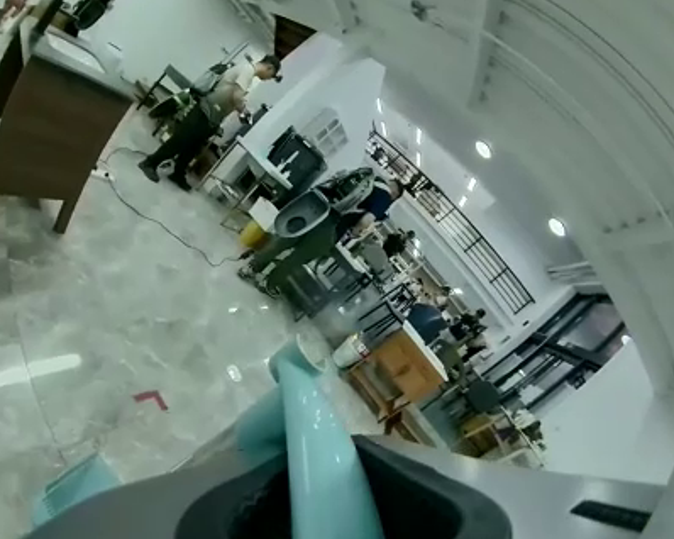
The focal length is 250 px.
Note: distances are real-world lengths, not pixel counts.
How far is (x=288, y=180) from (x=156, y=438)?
2.923 m

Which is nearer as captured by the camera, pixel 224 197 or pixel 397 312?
pixel 397 312

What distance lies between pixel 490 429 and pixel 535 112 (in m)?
3.930

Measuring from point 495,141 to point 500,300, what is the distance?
3403 mm

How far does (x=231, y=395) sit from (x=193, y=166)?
305.1 cm

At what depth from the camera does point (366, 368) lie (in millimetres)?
2448

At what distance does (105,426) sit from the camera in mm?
557

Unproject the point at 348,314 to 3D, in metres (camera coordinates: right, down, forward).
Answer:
(0.127, 0.507, 2.869)

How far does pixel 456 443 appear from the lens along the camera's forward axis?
2.806 m

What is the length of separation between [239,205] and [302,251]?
3.178 feet

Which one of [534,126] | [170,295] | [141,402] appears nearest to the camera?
[141,402]

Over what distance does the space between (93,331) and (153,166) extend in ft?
6.767

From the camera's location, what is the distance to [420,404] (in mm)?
2501

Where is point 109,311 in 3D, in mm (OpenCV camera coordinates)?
(-992, 148, 880)

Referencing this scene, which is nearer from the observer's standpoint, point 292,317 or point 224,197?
point 292,317

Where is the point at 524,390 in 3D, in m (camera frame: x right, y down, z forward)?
(3.846, 2.330, 4.169)

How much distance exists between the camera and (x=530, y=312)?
4.928 meters

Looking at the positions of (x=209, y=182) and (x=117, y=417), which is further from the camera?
(x=209, y=182)

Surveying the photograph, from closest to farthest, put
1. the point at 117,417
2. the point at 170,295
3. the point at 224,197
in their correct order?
the point at 117,417, the point at 170,295, the point at 224,197

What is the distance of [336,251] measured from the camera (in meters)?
2.407

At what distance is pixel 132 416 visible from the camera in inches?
26.01

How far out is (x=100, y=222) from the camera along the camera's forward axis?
1.172 m

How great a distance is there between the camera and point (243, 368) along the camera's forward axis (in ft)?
4.331
